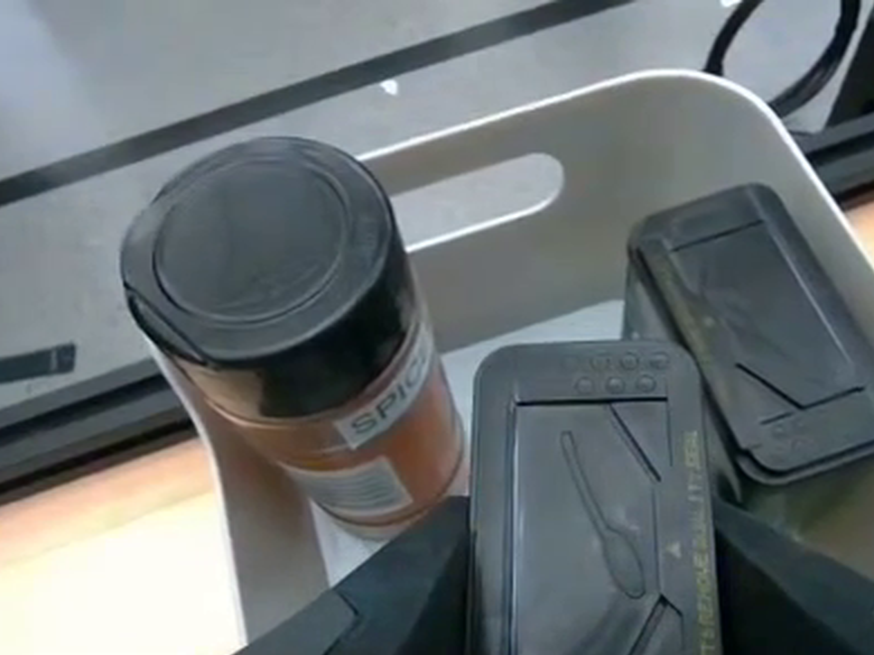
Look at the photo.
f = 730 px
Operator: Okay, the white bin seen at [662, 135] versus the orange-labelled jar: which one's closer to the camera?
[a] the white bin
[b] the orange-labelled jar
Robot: [b] the orange-labelled jar
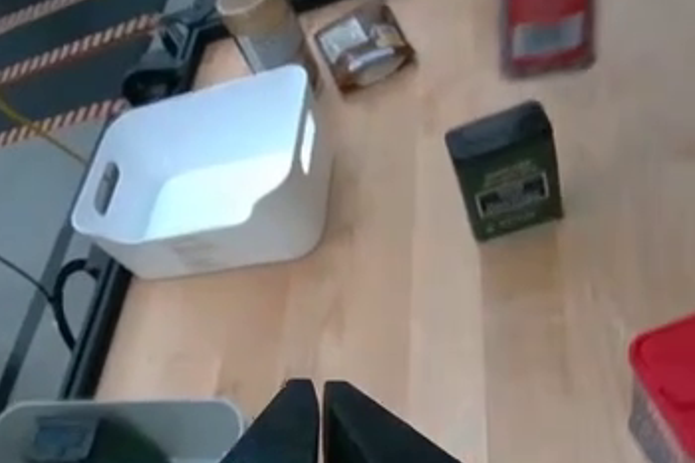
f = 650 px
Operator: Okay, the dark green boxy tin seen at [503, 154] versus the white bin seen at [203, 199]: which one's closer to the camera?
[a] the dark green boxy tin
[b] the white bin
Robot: [a] the dark green boxy tin
